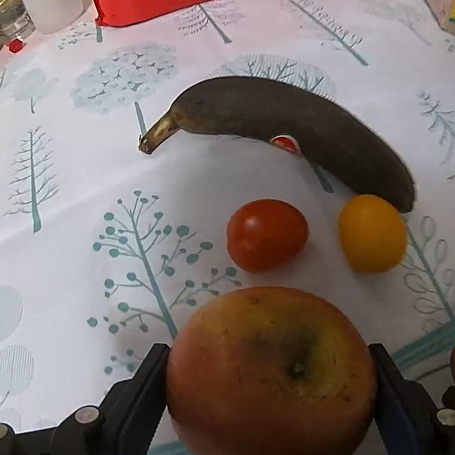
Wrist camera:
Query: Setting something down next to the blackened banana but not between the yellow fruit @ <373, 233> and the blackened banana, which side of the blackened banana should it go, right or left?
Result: Left.
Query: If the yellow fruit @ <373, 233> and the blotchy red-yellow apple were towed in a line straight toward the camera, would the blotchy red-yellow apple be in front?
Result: Yes.
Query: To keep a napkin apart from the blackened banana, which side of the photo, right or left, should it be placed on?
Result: Left.
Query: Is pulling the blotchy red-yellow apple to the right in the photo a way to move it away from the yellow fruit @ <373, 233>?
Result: No.
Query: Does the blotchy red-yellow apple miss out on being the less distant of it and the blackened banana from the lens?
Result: No.
